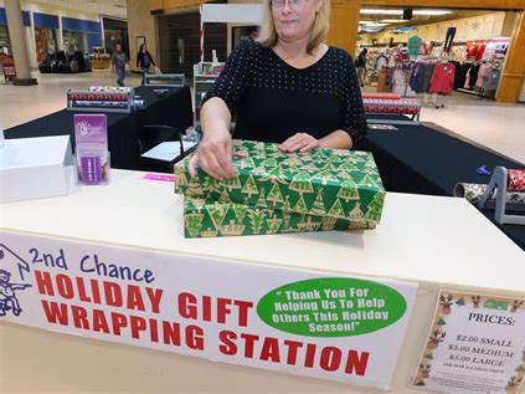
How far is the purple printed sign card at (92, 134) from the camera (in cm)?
99.0
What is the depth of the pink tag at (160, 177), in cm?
107.2
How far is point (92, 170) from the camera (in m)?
0.979
